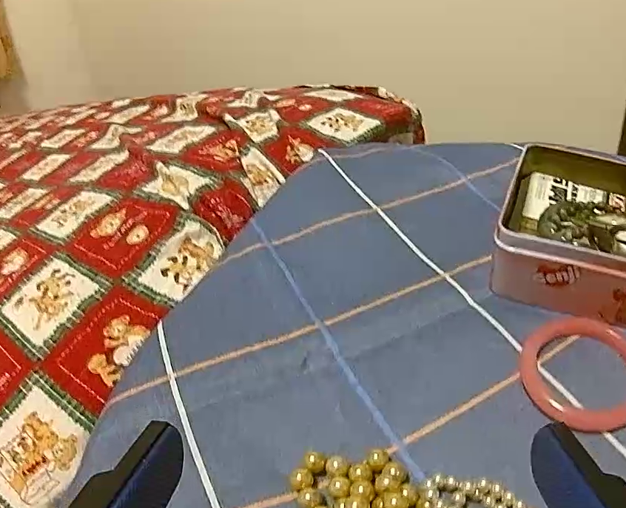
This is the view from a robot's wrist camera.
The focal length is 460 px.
Quick one: the spot at pixel (128,472) or the spot at pixel (30,302), which is farther out from the camera? Reply in plain English.
Depth comparison of the spot at pixel (30,302) and the spot at pixel (128,472): the farther is the spot at pixel (30,302).

Please tell me whether the spot at pixel (3,341) or the spot at pixel (235,507) is farther from the camera. Reply in plain English.
Of the spot at pixel (3,341) and the spot at pixel (235,507), the camera is farther from the spot at pixel (3,341).

So is the spot at pixel (23,200) further from the camera than 30 inches, would you say?
No.

how far the spot at pixel (202,158) from the spot at pixel (128,472)
Reply in plain English.
The actual distance between the spot at pixel (202,158) and the spot at pixel (128,472) is close to 16.5 inches.

Tell me how far into the scene the spot at pixel (479,111) sits, measured from the camera. Reply in plain English.
Looking through the camera, the spot at pixel (479,111) is about 54.2 inches away.

What's the camera's distance to the spot at pixel (202,158)? Reply in plain English.
The spot at pixel (202,158) is at a depth of 18.5 inches.

